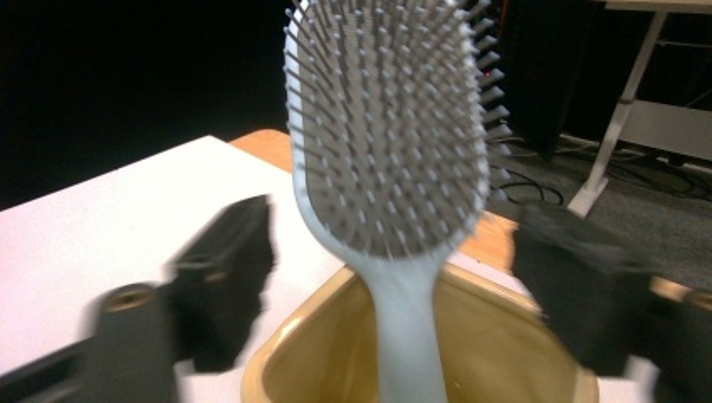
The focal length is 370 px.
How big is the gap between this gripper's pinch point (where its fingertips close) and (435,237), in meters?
0.02

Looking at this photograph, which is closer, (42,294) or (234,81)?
(42,294)

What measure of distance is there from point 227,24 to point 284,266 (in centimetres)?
106.6

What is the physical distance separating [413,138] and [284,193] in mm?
296

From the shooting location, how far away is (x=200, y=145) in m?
0.48

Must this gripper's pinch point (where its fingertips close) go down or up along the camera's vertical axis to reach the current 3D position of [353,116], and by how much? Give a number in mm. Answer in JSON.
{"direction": "up", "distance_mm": 29}

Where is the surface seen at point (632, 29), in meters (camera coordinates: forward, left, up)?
(1.419, -1.084, 0.672)

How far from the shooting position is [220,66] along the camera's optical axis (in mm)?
1145

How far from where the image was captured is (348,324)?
14.4 centimetres

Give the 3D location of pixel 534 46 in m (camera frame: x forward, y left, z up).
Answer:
(1.541, -0.762, 0.658)

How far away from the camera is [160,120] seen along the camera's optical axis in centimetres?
103.9

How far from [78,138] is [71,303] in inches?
31.67

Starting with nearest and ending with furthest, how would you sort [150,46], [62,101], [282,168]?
[282,168] → [62,101] → [150,46]

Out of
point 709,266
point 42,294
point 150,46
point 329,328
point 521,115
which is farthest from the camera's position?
point 521,115

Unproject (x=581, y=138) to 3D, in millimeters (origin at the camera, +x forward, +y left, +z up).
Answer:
(1752, -1093, 302)

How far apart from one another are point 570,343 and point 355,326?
0.09 m

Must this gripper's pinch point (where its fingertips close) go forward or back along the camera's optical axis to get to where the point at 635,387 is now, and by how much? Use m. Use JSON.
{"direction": "forward", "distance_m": 0.095}

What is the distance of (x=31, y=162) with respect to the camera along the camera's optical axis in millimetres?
811

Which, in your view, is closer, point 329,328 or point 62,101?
point 329,328

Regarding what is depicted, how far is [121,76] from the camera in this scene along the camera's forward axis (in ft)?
3.01

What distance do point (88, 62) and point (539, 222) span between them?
1.07m

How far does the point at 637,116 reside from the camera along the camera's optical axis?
131.5 cm

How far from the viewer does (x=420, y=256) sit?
0.10 m

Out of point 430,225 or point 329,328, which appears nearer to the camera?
point 430,225

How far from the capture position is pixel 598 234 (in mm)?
75

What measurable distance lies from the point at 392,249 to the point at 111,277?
28.0cm

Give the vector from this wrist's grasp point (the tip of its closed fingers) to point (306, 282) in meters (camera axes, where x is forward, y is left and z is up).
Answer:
(0.164, 0.046, -0.056)
